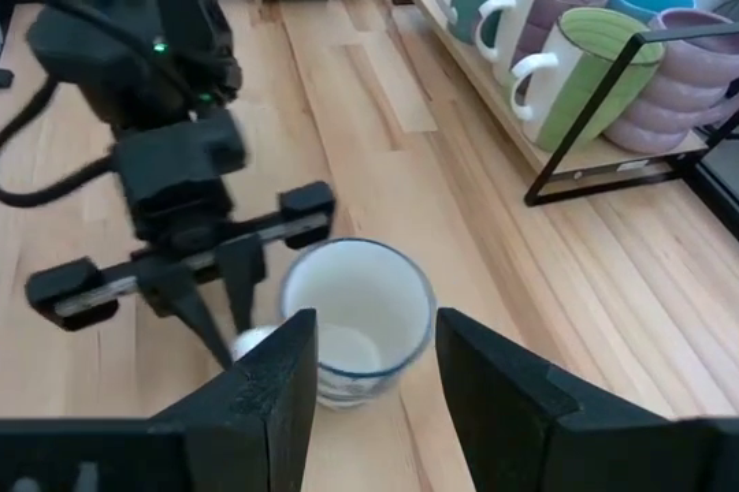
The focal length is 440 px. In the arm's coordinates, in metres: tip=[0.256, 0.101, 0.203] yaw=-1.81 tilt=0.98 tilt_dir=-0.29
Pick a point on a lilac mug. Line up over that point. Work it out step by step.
Lilac mug: at (682, 103)
Where the gripper would land: (333, 469)
Error right in the image ≈ 0.294 m
Error up in the image ≈ 0.272 m
Image right, in the arm's axes = (cos(yaw), sin(yaw)) = (cos(-1.81), sin(-1.81)) = (-0.237, -0.972)
Image up, in the arm's axes = (-sin(yaw), cos(yaw)) = (0.972, -0.237)
Move = error right × image right + error up × image up = 0.294 × (-0.237, -0.972) + 0.272 × (0.972, -0.237) = (0.195, -0.350) m
Goal = tip + move = (0.256, 0.101) + (0.195, -0.350) = (0.451, -0.249) m
Distance to move = √(0.195² + (-0.350)²) = 0.401 m
Lined up before the move (within 0.02 m)? 0.401 ≥ 0.02, so no
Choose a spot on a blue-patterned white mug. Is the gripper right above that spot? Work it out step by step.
Blue-patterned white mug: at (353, 279)
Where the gripper would land: (333, 469)
Error right in the image ≈ 0.006 m
Error up in the image ≈ 0.096 m
Image right, in the arm's axes = (cos(yaw), sin(yaw)) = (cos(-1.81), sin(-1.81)) = (-0.237, -0.972)
Image up, in the arm's axes = (-sin(yaw), cos(yaw)) = (0.972, -0.237)
Move = error right × image right + error up × image up = 0.006 × (-0.237, -0.972) + 0.096 × (0.972, -0.237) = (0.092, -0.029) m
Goal = tip + move = (0.256, 0.101) + (0.092, -0.029) = (0.348, 0.072) m
Distance to move = √(0.092² + (-0.029)²) = 0.096 m
Lined up (within 0.02 m)? 0.096 ≥ 0.02, so no
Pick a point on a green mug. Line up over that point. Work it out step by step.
Green mug: at (591, 33)
Where the gripper would land: (333, 469)
Error right in the image ≈ 0.206 m
Error up in the image ≈ 0.312 m
Image right, in the arm's axes = (cos(yaw), sin(yaw)) = (cos(-1.81), sin(-1.81)) = (-0.237, -0.972)
Image up, in the arm's axes = (-sin(yaw), cos(yaw)) = (0.972, -0.237)
Move = error right × image right + error up × image up = 0.206 × (-0.237, -0.972) + 0.312 × (0.972, -0.237) = (0.254, -0.274) m
Goal = tip + move = (0.256, 0.101) + (0.254, -0.274) = (0.510, -0.173) m
Distance to move = √(0.254² + (-0.274)²) = 0.374 m
Lined up before the move (within 0.02 m)? 0.374 ≥ 0.02, so no
